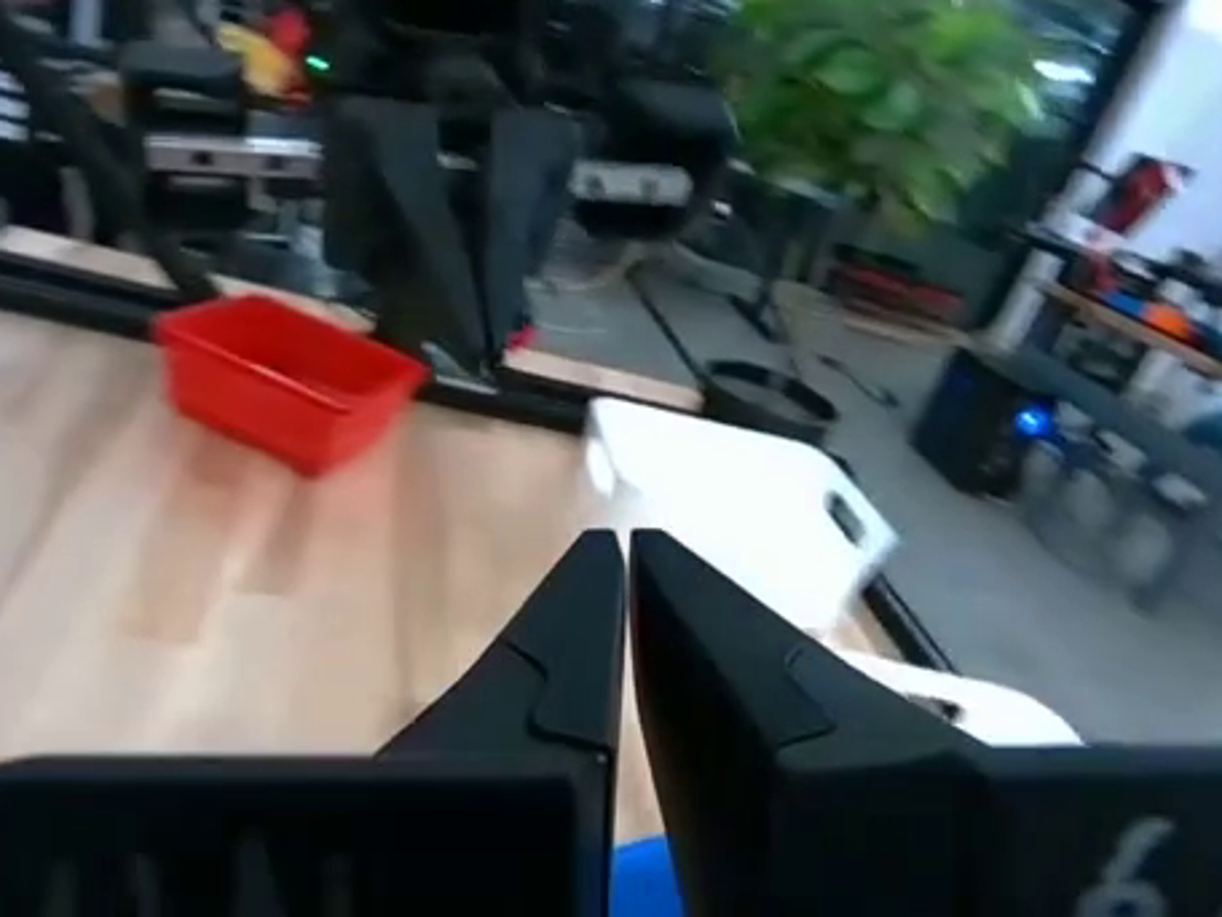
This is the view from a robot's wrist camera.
1. If you faced the camera, which of your ears, right or left, would be farther from the plant @ (877,60)?
Right
2. Hooking the plant @ (877,60) and towing it leftward across the picture would take it which way, toward the centre or away from the centre?
Toward the centre
